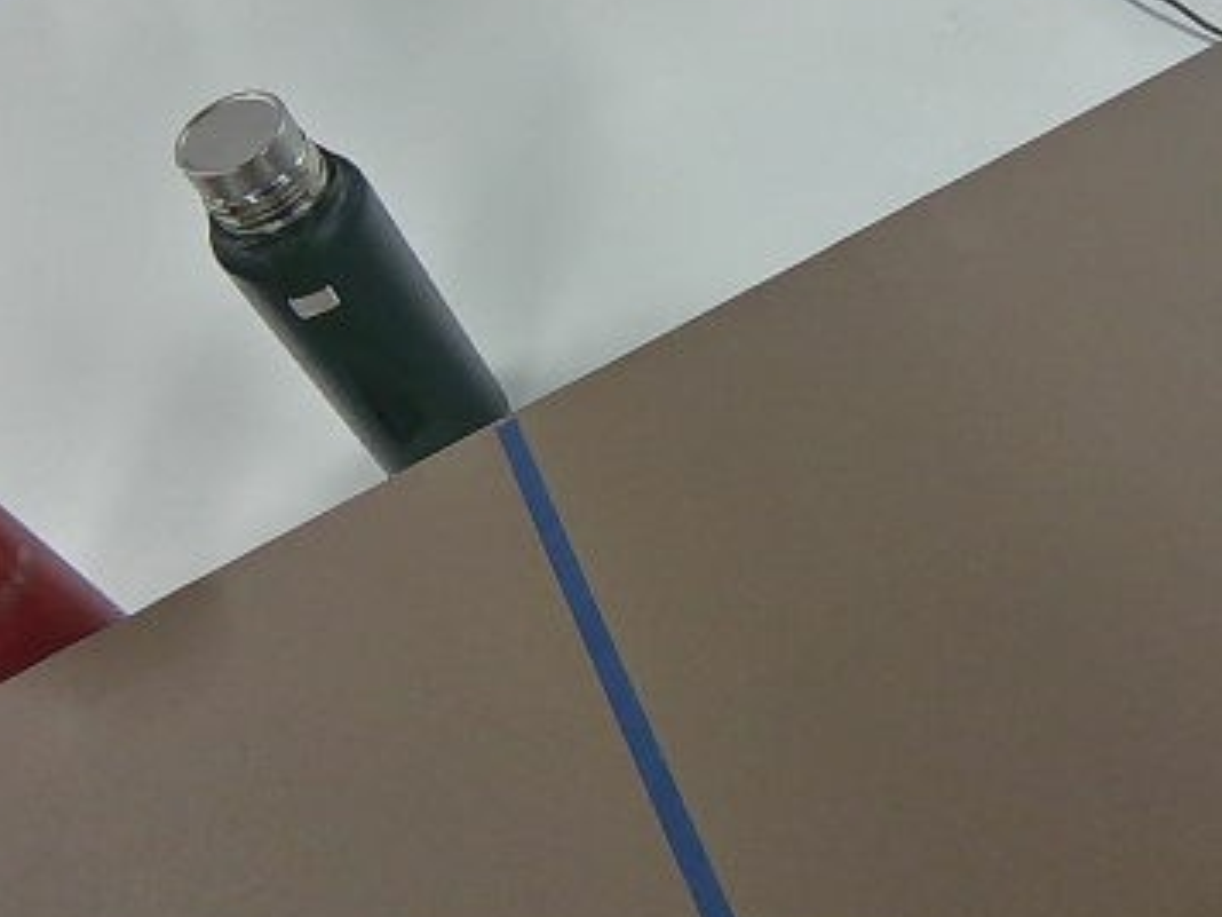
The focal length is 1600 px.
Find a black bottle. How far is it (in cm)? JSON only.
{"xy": [303, 231], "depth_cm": 65.7}
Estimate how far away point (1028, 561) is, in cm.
59.4
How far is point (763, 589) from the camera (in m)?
0.609
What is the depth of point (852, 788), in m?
0.553
